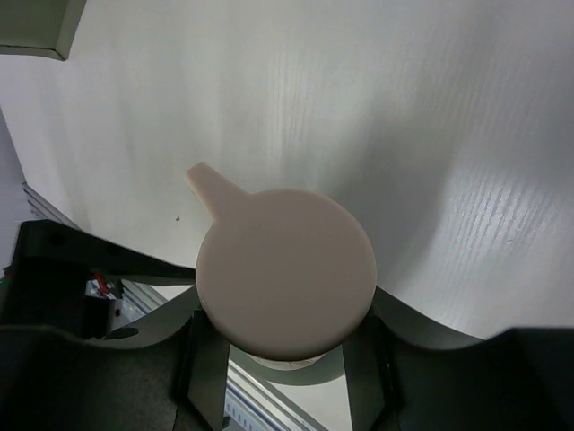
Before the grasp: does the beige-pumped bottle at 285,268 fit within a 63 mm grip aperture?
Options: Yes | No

Yes

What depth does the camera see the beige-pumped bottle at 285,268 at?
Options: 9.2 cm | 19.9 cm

9.2 cm

